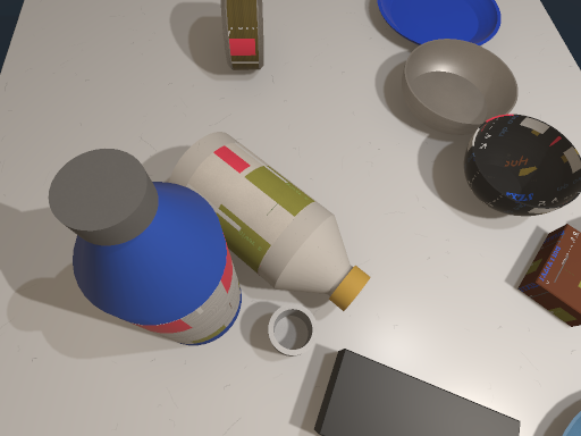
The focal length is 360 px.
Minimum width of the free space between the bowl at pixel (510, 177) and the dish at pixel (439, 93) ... 0.005 metres
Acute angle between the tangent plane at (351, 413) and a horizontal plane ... 0 deg
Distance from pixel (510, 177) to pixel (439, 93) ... 0.110 metres
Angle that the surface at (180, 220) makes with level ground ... 60 deg
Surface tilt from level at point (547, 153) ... 70 deg
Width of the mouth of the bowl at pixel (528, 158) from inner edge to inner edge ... 0.086 metres
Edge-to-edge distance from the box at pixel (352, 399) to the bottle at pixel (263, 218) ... 0.024 metres
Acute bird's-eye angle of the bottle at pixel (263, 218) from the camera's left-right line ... 40 deg
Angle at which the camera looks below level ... 65 deg
